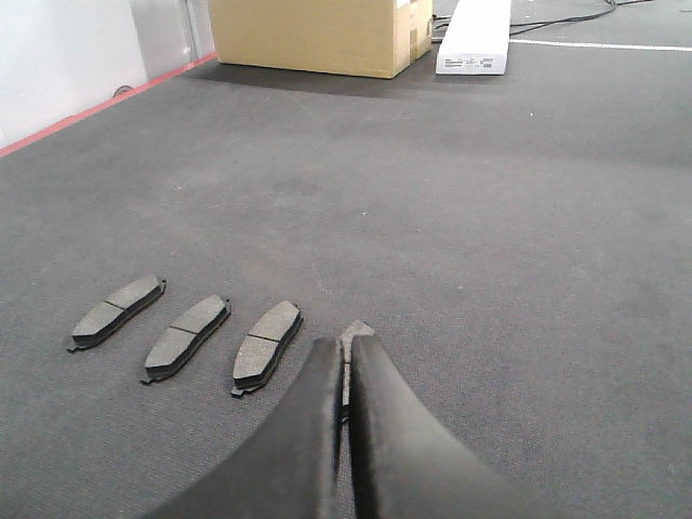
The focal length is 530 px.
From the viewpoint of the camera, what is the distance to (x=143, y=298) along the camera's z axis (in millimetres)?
545

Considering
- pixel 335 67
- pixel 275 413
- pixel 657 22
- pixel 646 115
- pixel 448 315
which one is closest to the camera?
pixel 275 413

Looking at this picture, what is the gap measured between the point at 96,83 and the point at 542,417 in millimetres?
1084

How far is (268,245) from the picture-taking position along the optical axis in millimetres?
630

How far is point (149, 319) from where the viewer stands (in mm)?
535

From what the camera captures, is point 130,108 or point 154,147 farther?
point 130,108

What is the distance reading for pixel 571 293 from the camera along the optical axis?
1.733ft

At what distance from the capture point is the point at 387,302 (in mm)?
534

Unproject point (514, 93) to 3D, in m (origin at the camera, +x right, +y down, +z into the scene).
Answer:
(0.323, -0.284, 1.022)

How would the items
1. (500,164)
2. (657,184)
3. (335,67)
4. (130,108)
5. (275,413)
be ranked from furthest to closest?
(335,67) > (130,108) > (500,164) > (657,184) > (275,413)

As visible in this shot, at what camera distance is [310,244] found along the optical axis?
627mm

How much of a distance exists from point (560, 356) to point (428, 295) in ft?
0.440

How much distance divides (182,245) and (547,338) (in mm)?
418

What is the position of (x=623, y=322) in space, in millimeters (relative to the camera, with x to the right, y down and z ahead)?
(255, 74, 491)

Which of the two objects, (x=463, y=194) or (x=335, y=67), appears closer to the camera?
(x=463, y=194)

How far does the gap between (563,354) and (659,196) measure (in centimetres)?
33.2

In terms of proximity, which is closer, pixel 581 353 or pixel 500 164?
pixel 581 353

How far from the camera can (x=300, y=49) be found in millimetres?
1189

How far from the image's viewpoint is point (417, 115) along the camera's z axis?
3.128 ft

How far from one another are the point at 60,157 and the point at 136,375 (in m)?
0.560

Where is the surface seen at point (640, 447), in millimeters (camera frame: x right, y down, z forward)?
(212, 148, 385)

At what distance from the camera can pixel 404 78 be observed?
1.131m

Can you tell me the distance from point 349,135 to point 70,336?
53.8 centimetres
